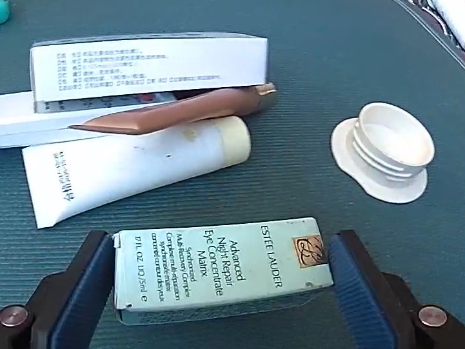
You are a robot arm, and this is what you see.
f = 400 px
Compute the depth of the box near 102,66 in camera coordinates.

about 16.2cm

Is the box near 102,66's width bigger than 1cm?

yep

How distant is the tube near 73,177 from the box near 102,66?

about 4.8cm

